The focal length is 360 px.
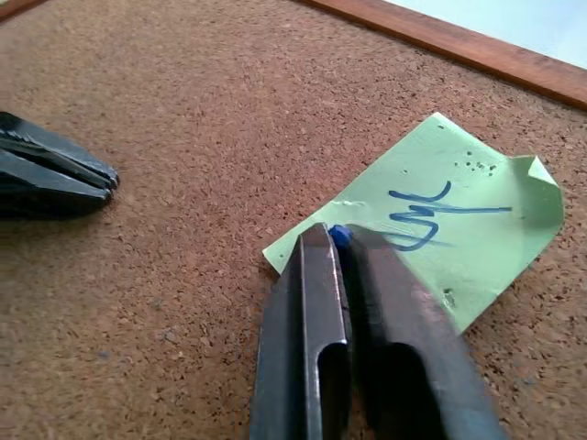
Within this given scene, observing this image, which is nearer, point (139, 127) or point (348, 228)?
point (348, 228)

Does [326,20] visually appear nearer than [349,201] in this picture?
No

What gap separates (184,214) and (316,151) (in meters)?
0.05

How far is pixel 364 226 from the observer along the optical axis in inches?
4.19

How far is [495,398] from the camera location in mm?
81

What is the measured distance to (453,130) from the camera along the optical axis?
4.85 inches

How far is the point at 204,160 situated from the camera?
0.425 ft

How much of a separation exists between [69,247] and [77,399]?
48mm

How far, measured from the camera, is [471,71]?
0.14 m

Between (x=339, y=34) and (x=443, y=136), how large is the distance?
0.07 m

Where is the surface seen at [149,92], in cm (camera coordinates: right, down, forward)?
(-6.0, -5.5, 15.4)

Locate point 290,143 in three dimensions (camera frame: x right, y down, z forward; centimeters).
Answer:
(0.1, -2.7, 12.9)

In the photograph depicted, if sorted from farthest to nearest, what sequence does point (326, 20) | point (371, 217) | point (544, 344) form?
point (326, 20) > point (371, 217) > point (544, 344)

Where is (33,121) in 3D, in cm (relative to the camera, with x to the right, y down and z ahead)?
(-10.9, -4.2, 15.3)

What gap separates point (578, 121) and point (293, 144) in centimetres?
9.6

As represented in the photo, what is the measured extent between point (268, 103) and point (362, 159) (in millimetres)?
46

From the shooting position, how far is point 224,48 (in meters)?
0.17

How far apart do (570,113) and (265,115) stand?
10.7 centimetres

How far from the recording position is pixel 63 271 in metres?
0.11

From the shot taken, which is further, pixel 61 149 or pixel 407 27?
pixel 407 27

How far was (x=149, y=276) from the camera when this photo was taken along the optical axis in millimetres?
108

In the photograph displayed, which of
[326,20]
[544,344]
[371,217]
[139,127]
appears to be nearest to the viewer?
[544,344]

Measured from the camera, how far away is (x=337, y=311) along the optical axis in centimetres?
6.3
